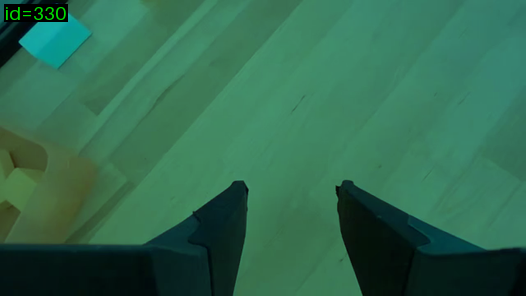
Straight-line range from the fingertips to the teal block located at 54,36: 337 mm.
